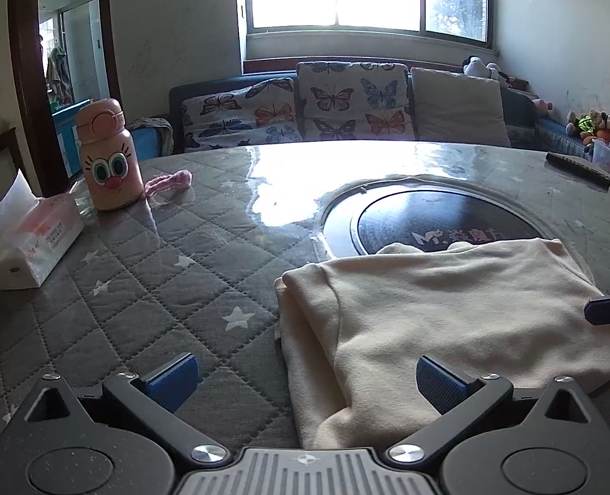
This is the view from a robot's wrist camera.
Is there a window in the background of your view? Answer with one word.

Yes

What's the straight distance from the folded cream garment @ (451, 310) over to the glossy table @ (286, 181)? No need to be exact.

Straight line: 12 in.

Compute the depth difference, the glossy table @ (286, 181) minus the folded cream garment @ (451, 310). No need to be exact.

About 9 in further away.

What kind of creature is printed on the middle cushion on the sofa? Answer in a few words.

Colourful butterflies

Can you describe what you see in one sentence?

A folded cream garment lies on a shiny, grey-covered round table in front of my gripper, with a pink bottle and a tissue pack to the left and a sofa with cushions under a window behind.

